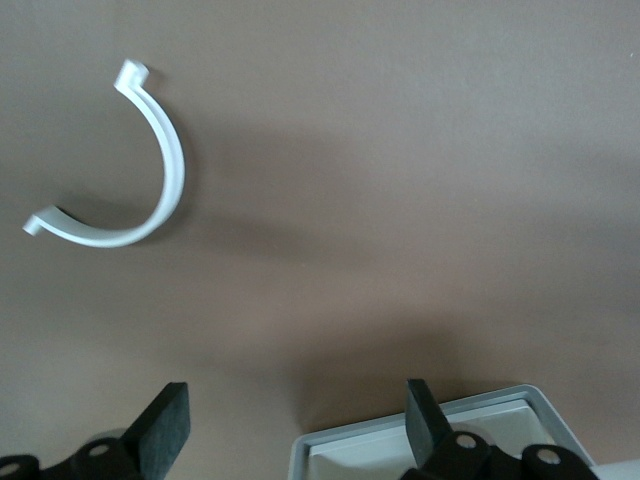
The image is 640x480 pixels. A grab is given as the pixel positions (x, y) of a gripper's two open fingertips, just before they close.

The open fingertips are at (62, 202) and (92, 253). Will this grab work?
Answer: No

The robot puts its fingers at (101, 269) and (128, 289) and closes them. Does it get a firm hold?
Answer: No

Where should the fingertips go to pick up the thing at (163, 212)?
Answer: [[150, 199], [180, 222]]

